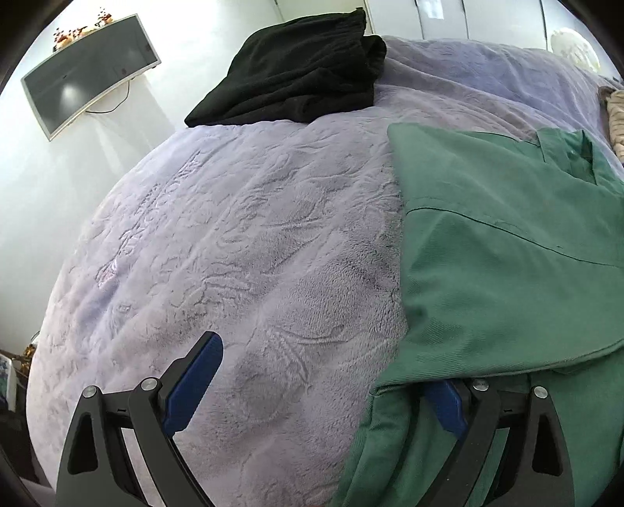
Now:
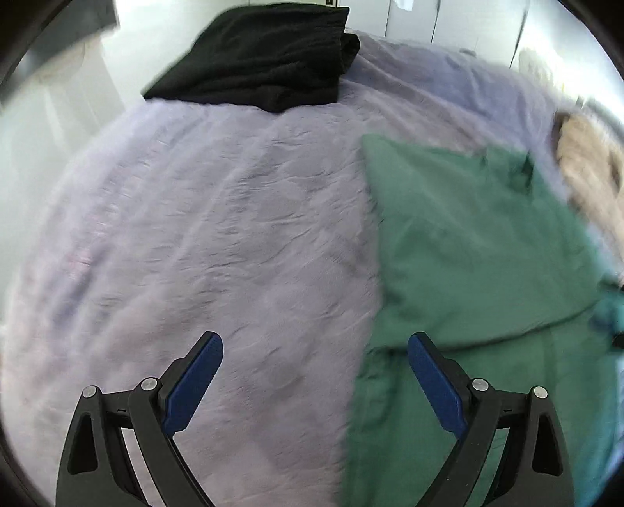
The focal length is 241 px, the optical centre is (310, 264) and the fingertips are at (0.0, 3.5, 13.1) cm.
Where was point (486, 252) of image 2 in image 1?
[552, 245]
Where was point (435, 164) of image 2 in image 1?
[480, 147]
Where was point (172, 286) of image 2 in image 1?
[174, 296]
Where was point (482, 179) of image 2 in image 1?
[537, 165]
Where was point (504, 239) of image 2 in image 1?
[572, 231]
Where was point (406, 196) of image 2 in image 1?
[442, 184]
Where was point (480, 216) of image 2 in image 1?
[542, 205]
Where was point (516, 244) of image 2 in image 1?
[587, 239]
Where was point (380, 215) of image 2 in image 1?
[406, 206]
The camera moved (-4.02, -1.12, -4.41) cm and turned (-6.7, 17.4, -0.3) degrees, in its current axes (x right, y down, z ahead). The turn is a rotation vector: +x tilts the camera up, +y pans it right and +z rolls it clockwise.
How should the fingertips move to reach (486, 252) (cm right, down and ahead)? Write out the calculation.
Same point in image 1: (552, 245)
Lens distortion: too large to triangulate
Depth ≈ 18.1 cm
Right of the camera ≈ 16.5 cm
Down from the camera ≈ -1.1 cm
From the fingertips = (right, down, depth) - fingertips = (16.5, -1.1, 18.1) - (0.0, 3.5, 13.1) = (16.5, -4.6, 5.0) cm
Would the fingertips close on that exact spot? no
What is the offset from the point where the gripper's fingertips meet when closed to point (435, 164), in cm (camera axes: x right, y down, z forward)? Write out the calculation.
Same point in image 1: (480, 147)
Lens distortion: too large to triangulate
Depth ≈ 22.6 cm
Right of the camera ≈ 14.0 cm
Down from the camera ≈ -11.2 cm
From the fingertips = (right, down, depth) - fingertips = (14.0, -11.2, 22.6) - (0.0, 3.5, 13.1) = (14.0, -14.7, 9.5) cm
Would the fingertips close on that exact spot? no
